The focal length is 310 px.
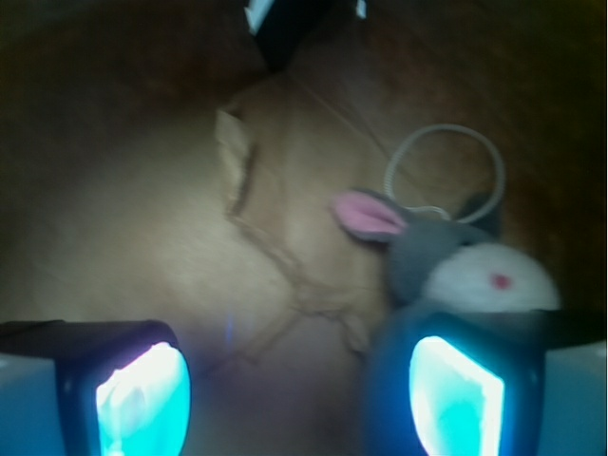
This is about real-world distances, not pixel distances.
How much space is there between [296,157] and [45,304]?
0.092 meters

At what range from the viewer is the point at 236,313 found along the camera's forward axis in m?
0.096

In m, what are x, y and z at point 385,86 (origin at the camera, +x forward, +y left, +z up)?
(0.102, -0.032, 0.049)

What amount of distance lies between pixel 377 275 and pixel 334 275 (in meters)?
0.014

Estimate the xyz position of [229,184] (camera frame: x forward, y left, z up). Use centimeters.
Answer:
(10.3, 2.0, 1.6)

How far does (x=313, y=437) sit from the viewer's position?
0.294ft

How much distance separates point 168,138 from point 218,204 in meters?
0.028

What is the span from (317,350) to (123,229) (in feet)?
0.236

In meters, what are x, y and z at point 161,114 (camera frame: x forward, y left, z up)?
(0.101, 0.041, 0.039)

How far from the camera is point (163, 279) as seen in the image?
0.317ft

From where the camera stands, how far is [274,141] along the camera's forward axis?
0.103 m

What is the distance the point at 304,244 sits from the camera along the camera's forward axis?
0.099m

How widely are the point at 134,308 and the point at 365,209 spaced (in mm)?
77

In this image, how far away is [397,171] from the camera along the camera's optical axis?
0.341 feet

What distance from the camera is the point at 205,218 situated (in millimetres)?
101

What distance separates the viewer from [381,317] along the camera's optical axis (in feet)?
0.318

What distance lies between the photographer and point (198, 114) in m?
0.104

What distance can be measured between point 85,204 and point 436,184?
11.3 cm
